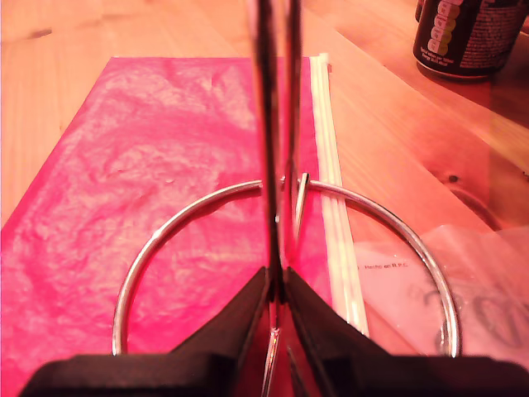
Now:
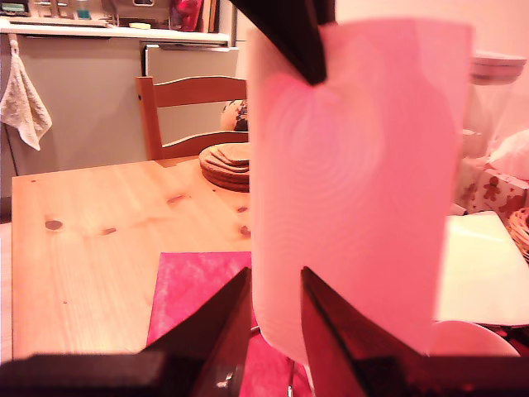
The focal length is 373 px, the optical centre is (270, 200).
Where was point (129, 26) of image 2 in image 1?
out of view
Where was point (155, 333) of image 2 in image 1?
[57, 185]
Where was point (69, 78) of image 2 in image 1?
out of view
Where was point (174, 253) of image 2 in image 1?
[132, 60]
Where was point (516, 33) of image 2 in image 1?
out of view
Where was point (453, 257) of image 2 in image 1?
out of view
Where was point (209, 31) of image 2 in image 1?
out of view
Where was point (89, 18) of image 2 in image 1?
out of view
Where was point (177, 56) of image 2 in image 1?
out of view
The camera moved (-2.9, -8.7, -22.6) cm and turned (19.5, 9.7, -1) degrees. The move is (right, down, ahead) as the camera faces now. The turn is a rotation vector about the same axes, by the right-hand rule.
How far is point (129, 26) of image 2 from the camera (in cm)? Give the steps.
Match in image 1: out of view, so can't triangulate
Estimated depth ≈ 183.8 cm
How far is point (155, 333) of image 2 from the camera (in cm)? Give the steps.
Match in image 1: (57, 185)
Lens distortion: small
With the camera's turn undone = (57, 185) rotated by (-19.5, -9.7, 1) degrees = (-51, 317)
Shift in x = -51 - 155 = -206 px
Pixels from centre = -51 - 270 = -321 px
Depth = (focal length · move right - pixels from centre · move ahead) / shift = (373 · (-2.9) - (-321) · (-22.6)) / (-206) = (-1081.7 - 7254.6) / (-206) = -8336.3 / (-206) = 40.5 cm
